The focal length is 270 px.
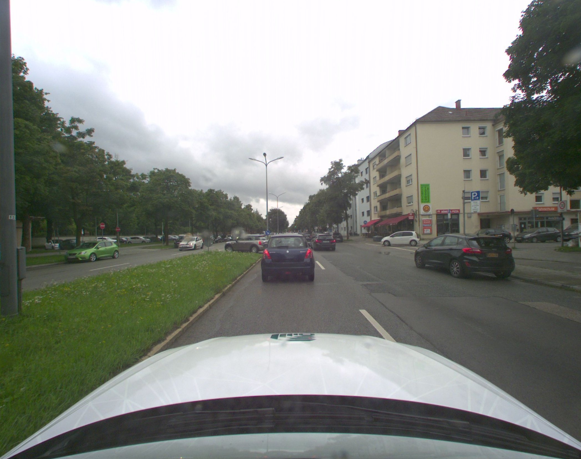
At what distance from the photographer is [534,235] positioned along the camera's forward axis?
1022 inches

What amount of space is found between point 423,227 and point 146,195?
35826 mm

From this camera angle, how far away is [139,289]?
629 cm

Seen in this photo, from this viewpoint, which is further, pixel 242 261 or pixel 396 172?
pixel 396 172

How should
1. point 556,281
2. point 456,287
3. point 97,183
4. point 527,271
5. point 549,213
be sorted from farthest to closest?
point 549,213
point 97,183
point 527,271
point 556,281
point 456,287

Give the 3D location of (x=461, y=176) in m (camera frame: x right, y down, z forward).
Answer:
(21.45, -6.59, 34.06)

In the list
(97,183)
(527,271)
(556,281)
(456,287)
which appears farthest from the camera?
(97,183)

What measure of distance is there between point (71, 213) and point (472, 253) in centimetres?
5152

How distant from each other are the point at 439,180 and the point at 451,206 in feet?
11.8

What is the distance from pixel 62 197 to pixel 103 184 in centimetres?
379

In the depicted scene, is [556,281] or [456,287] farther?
[556,281]

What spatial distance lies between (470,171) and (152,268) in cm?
3780

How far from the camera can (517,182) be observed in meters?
18.3

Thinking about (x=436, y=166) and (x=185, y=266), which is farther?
(x=436, y=166)

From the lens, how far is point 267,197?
3224 centimetres

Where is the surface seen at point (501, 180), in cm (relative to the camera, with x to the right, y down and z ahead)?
(2632, -603, 3385)

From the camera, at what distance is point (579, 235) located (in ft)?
43.5

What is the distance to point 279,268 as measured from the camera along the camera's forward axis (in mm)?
8139

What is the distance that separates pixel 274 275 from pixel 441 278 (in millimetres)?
5385

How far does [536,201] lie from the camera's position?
106 feet

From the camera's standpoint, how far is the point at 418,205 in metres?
34.5

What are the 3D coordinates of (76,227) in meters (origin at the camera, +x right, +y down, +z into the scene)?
(-47.03, -0.45, 58.73)

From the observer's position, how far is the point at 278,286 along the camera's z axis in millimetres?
7999
